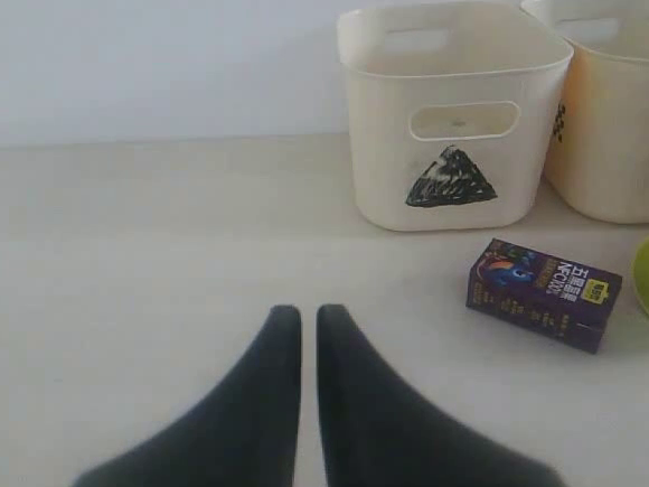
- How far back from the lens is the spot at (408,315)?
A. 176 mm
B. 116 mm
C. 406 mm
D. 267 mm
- C
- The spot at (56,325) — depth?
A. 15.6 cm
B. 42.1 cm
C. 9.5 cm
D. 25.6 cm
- B
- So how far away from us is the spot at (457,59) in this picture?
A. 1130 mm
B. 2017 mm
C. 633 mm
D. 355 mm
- C
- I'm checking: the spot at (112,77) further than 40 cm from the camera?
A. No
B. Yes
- B
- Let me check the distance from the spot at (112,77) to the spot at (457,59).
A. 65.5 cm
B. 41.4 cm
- B
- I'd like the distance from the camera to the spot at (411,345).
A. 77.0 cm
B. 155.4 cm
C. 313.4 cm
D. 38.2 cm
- D
